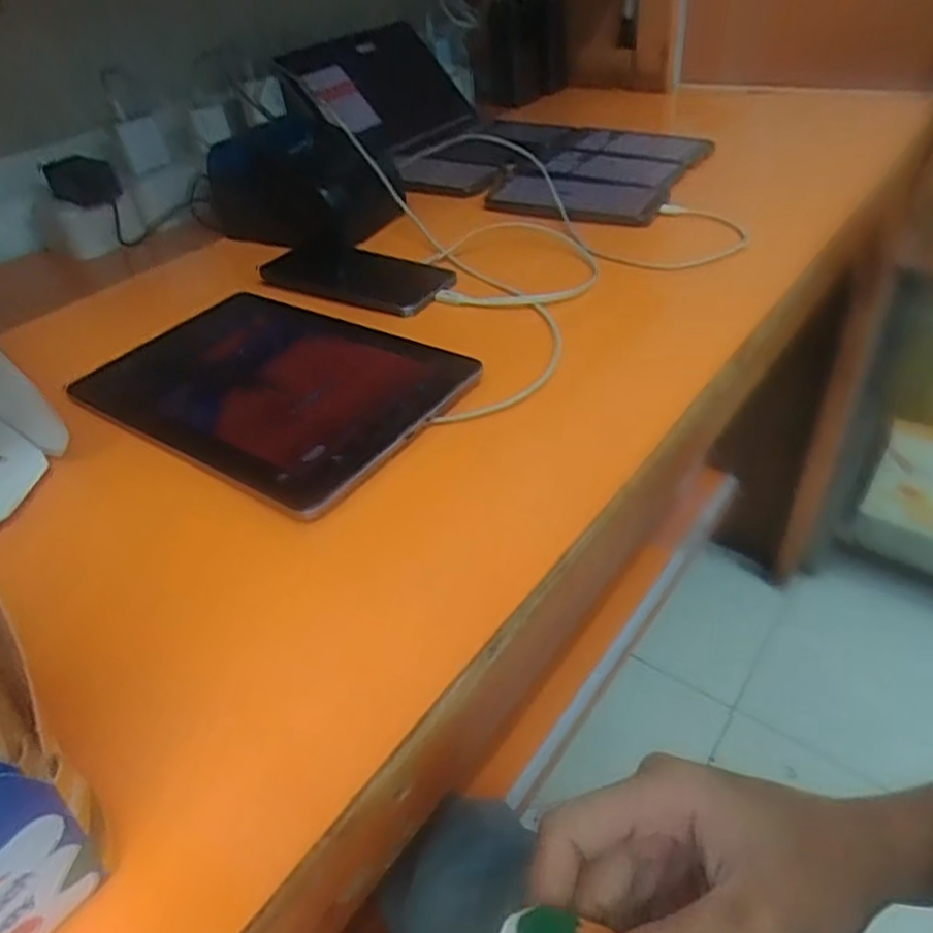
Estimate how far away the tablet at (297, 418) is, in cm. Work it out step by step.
Edges: (66, 390), (480, 364)
Actual size ≈ 28.3 cm
Apparent size = √((480 - 66)² + (390 - 364)²) = 415 px
Focal length ≈ 690 px
Depth = focal length × actual size / apparent size = 690 × 28.3 / 415 = 47.1 cm
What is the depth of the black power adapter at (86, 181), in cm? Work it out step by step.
Edges: (46, 181), (119, 181)
Actual size ≈ 7.4 cm
Apparent size = 119 - 46 = 73 px
Depth = focal length × actual size / apparent size = 690 × 7.4 / 73 = 69.9 cm
